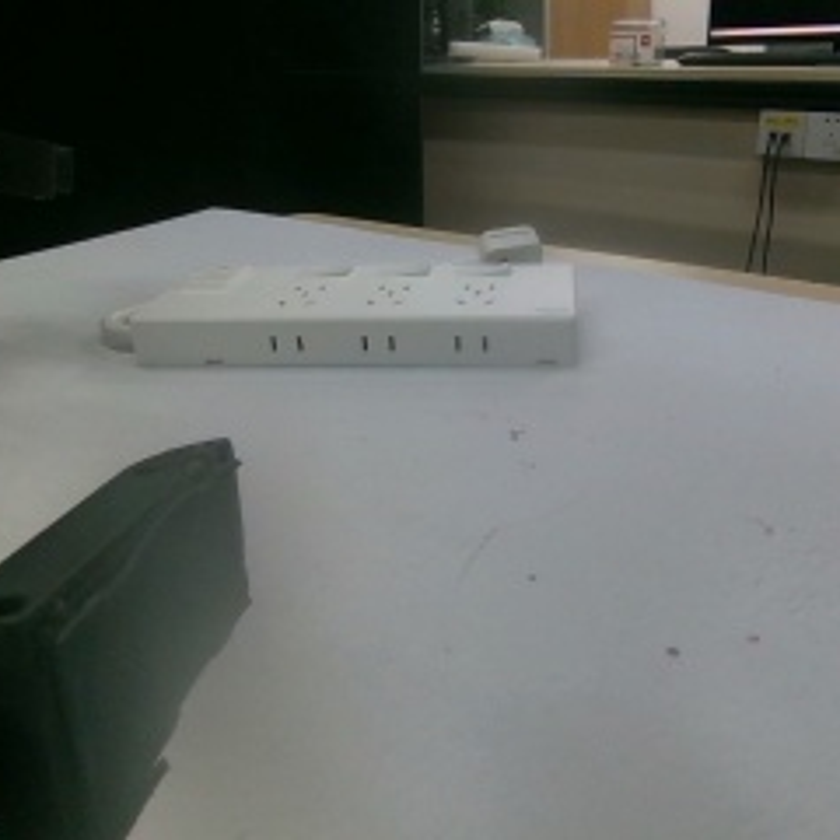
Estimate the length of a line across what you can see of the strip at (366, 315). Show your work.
True span ≈ 21.3 cm
Opposite edges: (131, 315), (575, 315)
Span in pixels = 575 − 131 = 444 px
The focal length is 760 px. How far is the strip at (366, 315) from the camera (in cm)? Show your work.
Distance from the camera = focal length × true span ÷ span in pixels = 760 × 21.3 ÷ 444 = 36.5 cm
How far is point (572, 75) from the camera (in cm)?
155.3
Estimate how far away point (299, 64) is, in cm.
117.2
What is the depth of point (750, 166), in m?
1.469
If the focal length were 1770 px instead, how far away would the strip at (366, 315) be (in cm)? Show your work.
Distance from the camera = focal length × true span ÷ span in pixels = 1770 × 21.3 ÷ 444 = 84.9 cm
